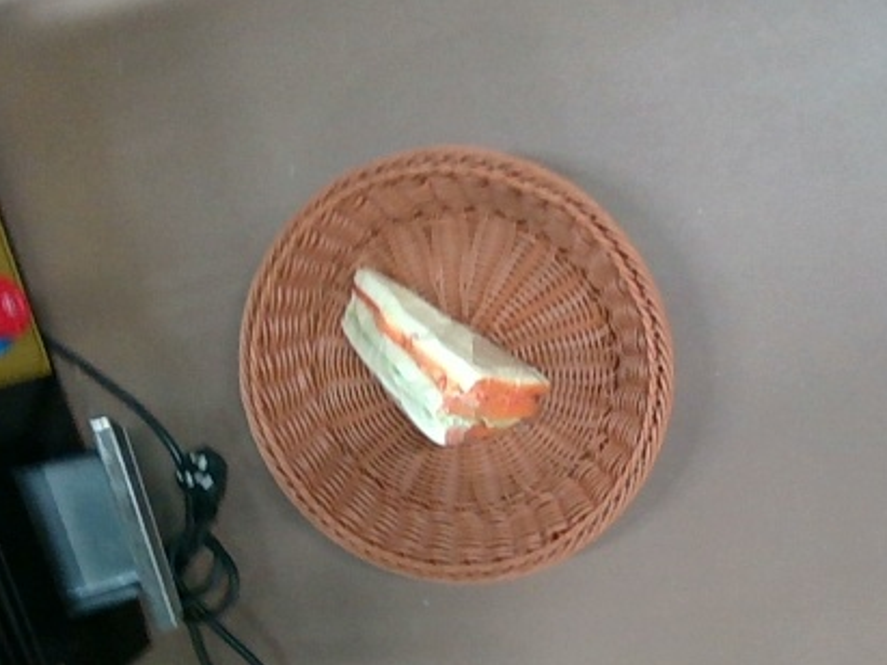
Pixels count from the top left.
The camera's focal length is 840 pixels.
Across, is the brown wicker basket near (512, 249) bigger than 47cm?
No
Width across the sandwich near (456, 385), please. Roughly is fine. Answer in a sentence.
That'd be about 7cm.
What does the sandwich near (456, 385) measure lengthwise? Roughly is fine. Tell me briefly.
About 14cm, I think.
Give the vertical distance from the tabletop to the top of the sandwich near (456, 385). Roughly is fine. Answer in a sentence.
Its top is 8cm up.
